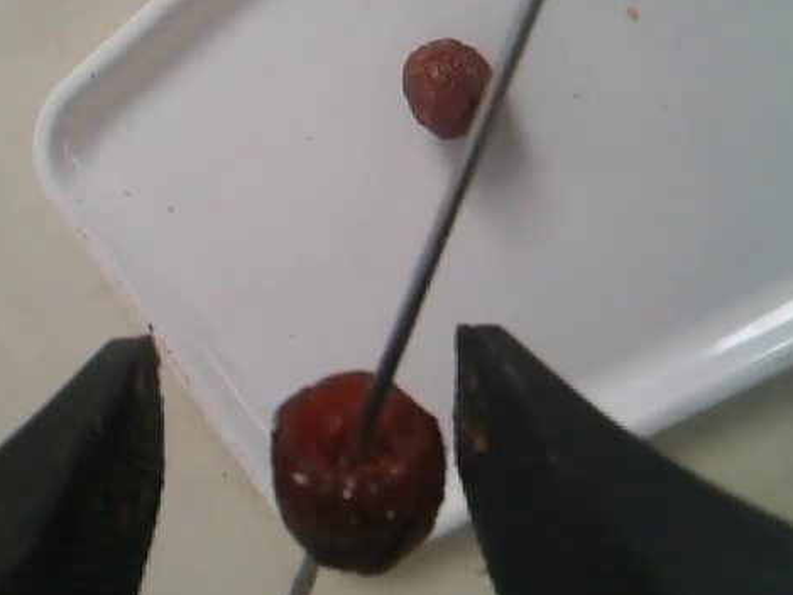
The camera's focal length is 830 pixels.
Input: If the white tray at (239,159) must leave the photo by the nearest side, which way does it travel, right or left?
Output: left
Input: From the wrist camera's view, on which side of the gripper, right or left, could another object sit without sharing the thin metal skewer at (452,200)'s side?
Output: left
